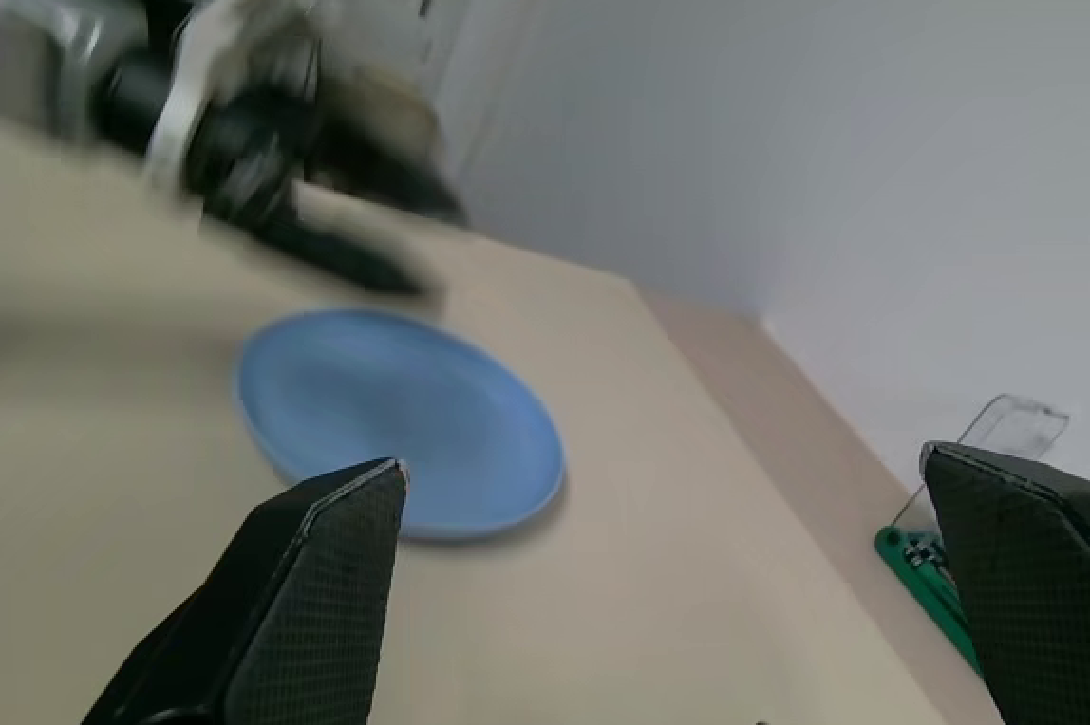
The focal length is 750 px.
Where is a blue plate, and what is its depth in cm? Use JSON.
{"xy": [338, 388], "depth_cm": 44.3}
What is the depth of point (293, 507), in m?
0.075
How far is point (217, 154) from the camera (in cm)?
28.6
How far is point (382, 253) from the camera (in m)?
0.317
